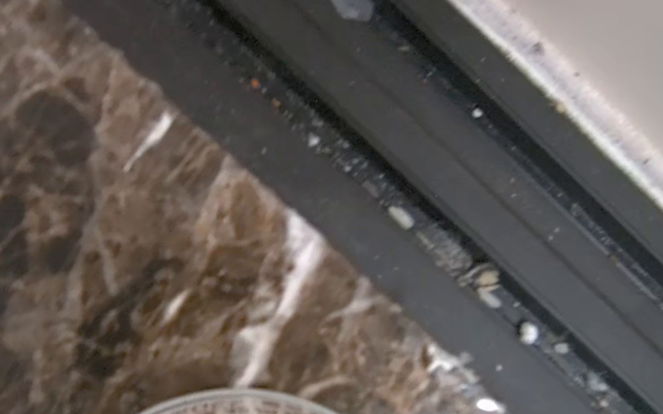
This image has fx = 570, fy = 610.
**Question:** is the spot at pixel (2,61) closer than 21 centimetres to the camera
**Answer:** Yes

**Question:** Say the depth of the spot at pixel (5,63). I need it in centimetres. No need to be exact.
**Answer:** 9 centimetres

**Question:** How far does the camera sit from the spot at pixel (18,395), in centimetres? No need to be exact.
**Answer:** 9 centimetres

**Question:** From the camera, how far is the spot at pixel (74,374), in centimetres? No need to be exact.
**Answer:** 9 centimetres

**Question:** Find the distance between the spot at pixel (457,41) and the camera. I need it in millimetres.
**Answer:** 163 millimetres

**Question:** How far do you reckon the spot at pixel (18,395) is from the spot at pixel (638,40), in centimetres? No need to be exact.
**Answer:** 15 centimetres

